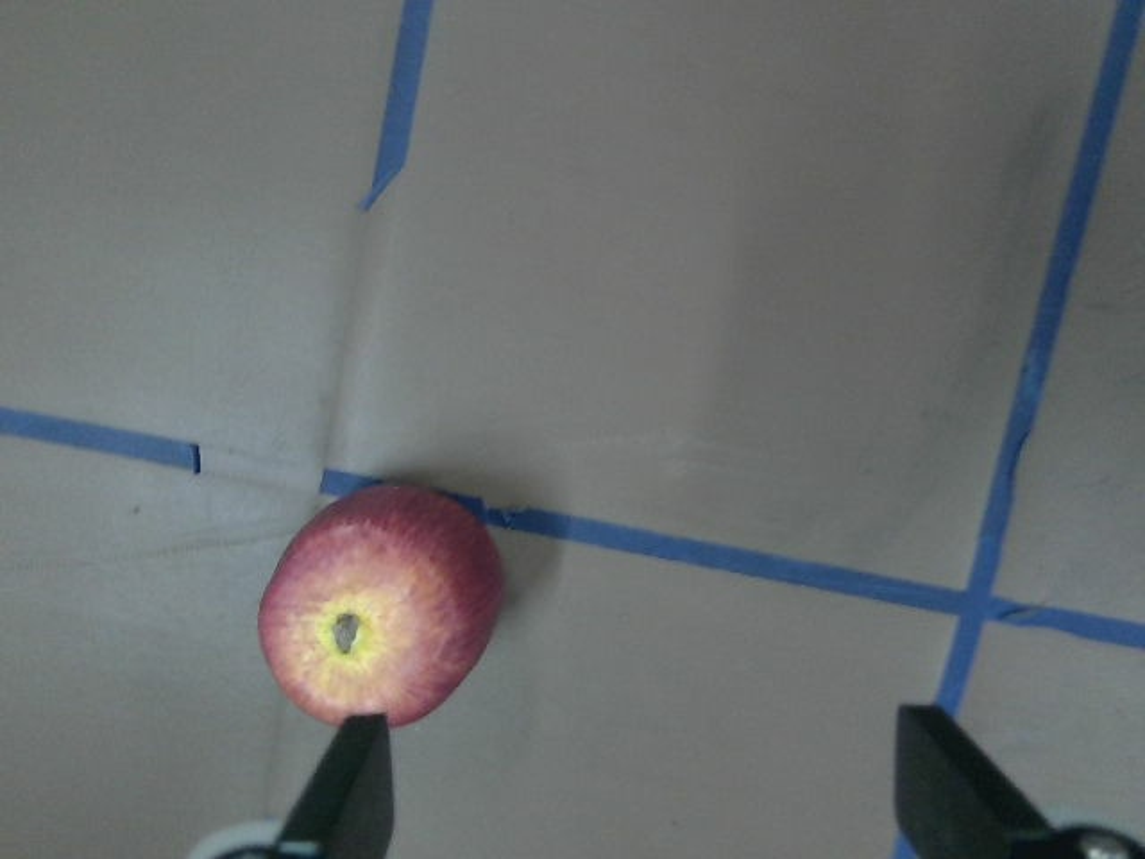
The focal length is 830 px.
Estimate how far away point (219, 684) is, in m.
0.317
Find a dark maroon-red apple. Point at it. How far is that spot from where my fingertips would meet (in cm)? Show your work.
Where the fingertips would meet: at (637, 729), depth ≈ 16.0 cm
Dark maroon-red apple: at (380, 607), depth ≈ 25.3 cm
Forward = object depth − fingertip depth = 25.3 − 16.0 = 9.3 cm
Right of the fingertips ≈ -7.1 cm
Down from the fingertips ≈ -0.4 cm
Distance = √(forward² + right² + down²) = √(9.3² + (-7.1)² + (-0.4)²) = 11.7 cm
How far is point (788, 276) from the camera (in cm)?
29.8
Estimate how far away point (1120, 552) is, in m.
0.314
